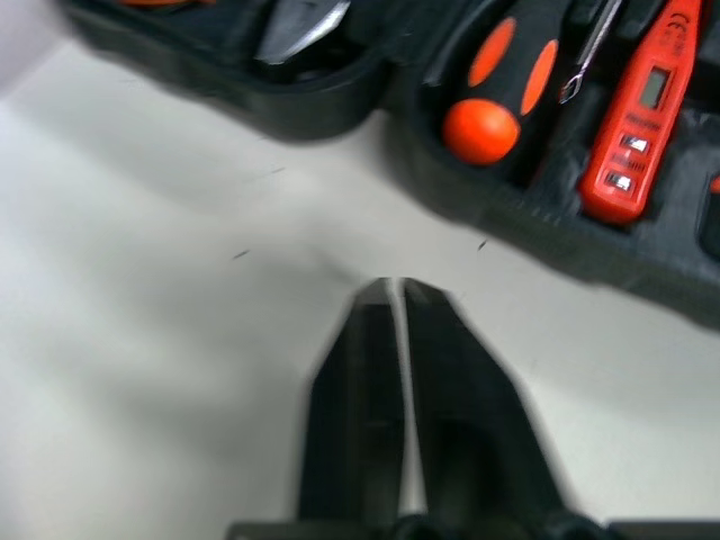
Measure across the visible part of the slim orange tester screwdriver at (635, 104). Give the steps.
Actual size ≈ 1.7 cm
Opposite edges: (614, 97), (675, 118)
Size in pixels = √((675 − 614)² + (118 − 97)²) = 65 px
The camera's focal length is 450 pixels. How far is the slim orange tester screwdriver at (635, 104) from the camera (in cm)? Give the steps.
Depth = focal length × actual size / size in pixels = 450 × 1.7 / 65 = 11.8 cm
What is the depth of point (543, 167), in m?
0.120
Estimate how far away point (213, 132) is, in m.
0.140
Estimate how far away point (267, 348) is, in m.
0.118
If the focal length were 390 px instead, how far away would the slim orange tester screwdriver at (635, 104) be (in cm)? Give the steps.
Depth = focal length × actual size / size in pixels = 390 × 1.7 / 65 = 10.2 cm
